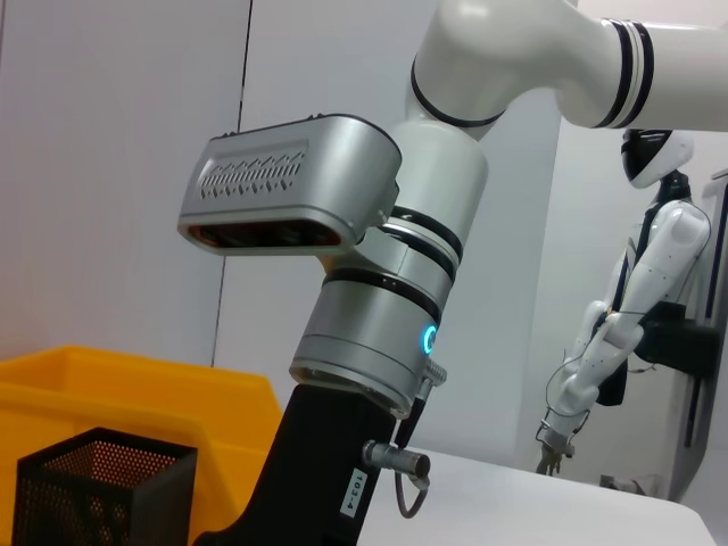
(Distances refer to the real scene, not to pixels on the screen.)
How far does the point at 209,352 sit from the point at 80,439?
0.488 metres

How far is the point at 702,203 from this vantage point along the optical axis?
6.840 feet

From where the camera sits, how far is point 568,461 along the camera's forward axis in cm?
260.6

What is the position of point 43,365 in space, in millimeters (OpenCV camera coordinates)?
(-254, 73, 569)

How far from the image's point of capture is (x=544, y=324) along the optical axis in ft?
8.850

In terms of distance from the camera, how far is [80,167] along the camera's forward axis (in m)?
0.606

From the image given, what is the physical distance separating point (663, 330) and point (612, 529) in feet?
4.565

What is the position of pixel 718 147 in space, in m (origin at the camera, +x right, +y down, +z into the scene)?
(1.316, -0.470, 2.548)

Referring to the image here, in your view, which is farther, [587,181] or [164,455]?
[587,181]

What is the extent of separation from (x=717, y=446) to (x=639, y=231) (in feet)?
2.064

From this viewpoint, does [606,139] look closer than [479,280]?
No

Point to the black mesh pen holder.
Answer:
(101,489)

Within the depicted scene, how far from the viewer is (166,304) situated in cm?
78.2

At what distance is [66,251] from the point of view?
60.5cm

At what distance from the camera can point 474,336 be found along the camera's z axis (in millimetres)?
842

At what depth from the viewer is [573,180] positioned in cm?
263.4

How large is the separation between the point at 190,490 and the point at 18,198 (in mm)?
277
